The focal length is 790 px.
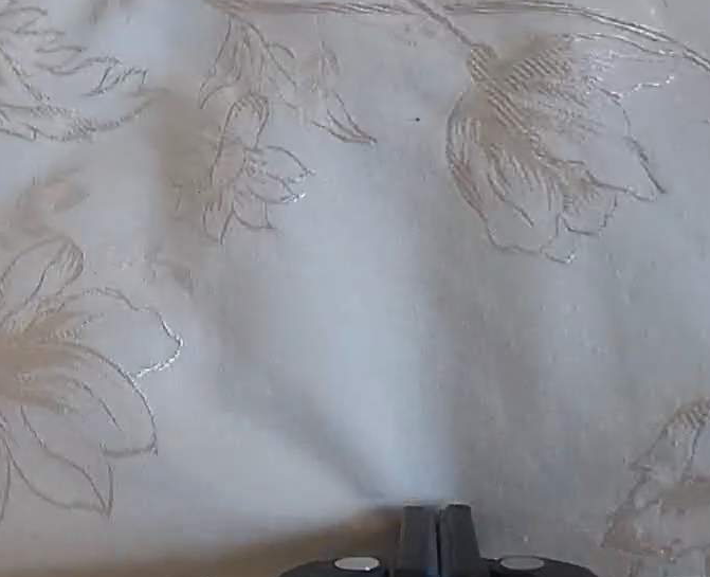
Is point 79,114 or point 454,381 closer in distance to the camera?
point 454,381

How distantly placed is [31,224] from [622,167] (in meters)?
0.129

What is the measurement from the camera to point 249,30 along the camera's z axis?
0.583 feet

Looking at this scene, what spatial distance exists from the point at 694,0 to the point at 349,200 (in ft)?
0.296

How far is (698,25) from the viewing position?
15.8 centimetres

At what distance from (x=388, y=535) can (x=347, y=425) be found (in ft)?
0.070

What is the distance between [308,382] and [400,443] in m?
0.021

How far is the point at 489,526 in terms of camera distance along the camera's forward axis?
134 mm

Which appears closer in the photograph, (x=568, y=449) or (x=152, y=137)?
(x=568, y=449)

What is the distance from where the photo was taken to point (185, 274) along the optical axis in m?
0.160

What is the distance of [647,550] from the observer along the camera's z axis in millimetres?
127

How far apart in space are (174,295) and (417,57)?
71 millimetres

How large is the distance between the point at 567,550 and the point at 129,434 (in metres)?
0.086

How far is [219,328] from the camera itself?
155 millimetres

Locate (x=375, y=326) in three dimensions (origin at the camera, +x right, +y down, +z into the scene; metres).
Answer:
(0.004, 0.007, 0.149)

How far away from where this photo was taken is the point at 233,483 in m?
0.144

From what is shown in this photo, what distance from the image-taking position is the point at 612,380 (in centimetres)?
13.8

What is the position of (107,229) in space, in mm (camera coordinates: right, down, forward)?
(-54, -13, 167)

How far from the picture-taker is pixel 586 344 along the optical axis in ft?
0.463

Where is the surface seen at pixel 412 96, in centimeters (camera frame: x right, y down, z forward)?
(1.1, -4.0, 16.4)

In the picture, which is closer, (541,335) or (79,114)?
(541,335)
